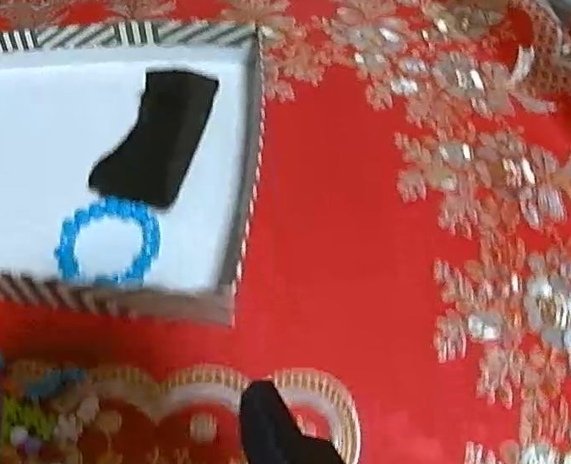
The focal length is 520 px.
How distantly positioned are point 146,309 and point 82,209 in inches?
3.47

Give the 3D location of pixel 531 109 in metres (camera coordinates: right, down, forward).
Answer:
(0.211, -0.098, 0.387)

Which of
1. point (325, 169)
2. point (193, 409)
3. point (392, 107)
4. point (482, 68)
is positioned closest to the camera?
point (193, 409)

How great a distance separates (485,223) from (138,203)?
8.41 inches

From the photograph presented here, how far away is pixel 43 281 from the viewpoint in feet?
0.74

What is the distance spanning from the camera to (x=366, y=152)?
338 mm

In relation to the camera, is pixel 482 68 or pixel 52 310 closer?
pixel 52 310

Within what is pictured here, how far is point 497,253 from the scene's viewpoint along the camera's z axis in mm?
297

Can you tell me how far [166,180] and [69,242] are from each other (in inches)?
2.60

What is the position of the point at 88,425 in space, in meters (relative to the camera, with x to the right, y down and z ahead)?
(-0.088, 0.091, 0.216)

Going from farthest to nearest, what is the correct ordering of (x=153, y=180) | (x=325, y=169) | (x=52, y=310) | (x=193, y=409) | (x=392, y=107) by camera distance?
(x=392, y=107) > (x=325, y=169) > (x=153, y=180) > (x=52, y=310) > (x=193, y=409)

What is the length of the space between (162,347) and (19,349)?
0.08m

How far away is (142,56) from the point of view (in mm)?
379

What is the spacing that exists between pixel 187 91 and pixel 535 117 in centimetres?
27.8

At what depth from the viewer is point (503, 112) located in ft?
1.25

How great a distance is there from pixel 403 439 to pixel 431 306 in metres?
0.07

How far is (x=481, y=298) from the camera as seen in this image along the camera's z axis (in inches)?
10.94

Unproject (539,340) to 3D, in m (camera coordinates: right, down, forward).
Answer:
(0.149, 0.056, 0.265)

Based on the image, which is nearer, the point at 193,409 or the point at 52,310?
the point at 193,409

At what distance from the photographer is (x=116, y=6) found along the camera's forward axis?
45.2cm

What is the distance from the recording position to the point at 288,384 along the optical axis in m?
0.24

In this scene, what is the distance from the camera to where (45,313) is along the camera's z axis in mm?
249

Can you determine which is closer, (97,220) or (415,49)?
(97,220)
